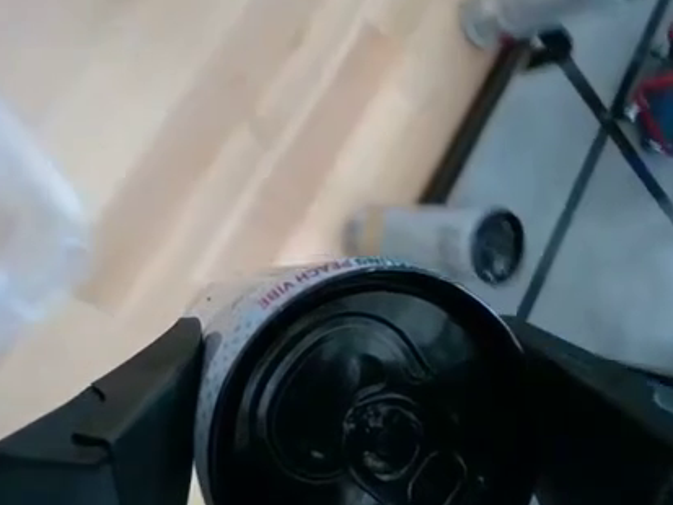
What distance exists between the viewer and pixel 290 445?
85 mm

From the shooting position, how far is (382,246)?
443 mm

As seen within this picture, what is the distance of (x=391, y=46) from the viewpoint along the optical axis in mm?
508

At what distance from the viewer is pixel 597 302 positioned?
2124 millimetres

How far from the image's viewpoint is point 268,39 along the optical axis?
0.438 meters

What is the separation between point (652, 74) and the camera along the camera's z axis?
217.6cm

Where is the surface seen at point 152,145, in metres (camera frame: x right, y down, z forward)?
(-0.139, -0.080, 0.391)

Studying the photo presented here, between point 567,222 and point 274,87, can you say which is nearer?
point 274,87

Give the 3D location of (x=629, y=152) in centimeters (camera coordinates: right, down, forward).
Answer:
(115.9, -39.7, 216.8)

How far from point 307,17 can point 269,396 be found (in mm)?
435

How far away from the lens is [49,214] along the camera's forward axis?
0.356 metres

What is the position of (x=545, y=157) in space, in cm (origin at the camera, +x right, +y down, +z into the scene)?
(72.2, -33.2, 189.0)

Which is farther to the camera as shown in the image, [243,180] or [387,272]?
[243,180]

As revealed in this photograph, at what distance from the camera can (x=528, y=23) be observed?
505 mm

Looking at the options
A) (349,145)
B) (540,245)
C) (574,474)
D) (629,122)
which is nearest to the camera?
(574,474)

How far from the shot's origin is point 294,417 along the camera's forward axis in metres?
0.086

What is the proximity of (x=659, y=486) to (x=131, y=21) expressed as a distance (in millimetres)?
413

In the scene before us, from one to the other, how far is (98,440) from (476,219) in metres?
0.333

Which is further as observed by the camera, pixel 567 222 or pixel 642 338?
pixel 642 338

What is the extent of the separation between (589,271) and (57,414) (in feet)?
7.383

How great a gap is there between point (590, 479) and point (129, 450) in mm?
69

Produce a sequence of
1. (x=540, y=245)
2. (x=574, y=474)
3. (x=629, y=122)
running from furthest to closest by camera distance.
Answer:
(x=629, y=122) > (x=540, y=245) > (x=574, y=474)

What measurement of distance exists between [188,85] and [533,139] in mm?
1666
